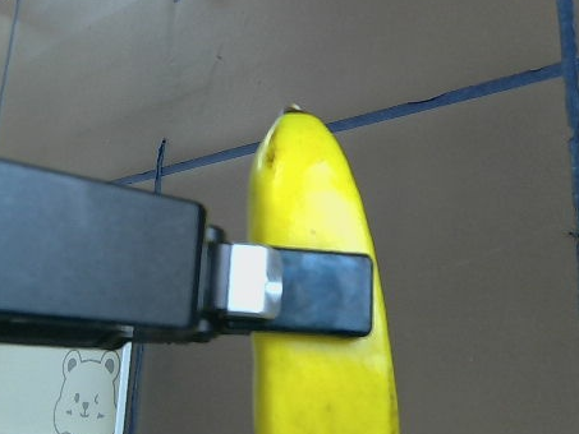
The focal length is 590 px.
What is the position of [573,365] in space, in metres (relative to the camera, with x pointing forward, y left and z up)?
(0.341, -0.163, -0.086)

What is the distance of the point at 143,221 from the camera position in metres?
0.106

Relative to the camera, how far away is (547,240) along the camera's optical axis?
0.367 meters

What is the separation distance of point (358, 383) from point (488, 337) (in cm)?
28.2

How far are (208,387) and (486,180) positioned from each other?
28.7cm

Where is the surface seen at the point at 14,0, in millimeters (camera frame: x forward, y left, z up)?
(968, 453, 357)

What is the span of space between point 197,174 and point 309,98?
0.141 m

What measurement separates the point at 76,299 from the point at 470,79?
15.09 inches

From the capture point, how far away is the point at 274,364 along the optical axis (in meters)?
0.120

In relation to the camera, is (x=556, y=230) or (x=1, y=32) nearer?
(x=556, y=230)

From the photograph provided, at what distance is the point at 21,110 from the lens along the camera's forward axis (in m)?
0.856

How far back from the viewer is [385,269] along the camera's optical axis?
431 mm

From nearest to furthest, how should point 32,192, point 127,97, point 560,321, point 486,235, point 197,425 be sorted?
1. point 32,192
2. point 560,321
3. point 486,235
4. point 197,425
5. point 127,97

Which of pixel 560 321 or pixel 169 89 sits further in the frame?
pixel 169 89

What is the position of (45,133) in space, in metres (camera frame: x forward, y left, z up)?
(0.796, 0.331, 0.114)

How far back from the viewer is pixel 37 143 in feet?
2.631

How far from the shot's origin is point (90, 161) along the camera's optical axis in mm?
709

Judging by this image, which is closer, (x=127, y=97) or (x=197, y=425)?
(x=197, y=425)

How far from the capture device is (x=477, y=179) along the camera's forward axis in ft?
1.326

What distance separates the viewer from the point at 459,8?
0.444 m

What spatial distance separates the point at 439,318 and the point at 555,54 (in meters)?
0.189

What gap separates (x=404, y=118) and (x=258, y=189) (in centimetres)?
33.7

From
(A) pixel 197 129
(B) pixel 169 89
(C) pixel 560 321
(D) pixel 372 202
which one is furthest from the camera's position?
(B) pixel 169 89
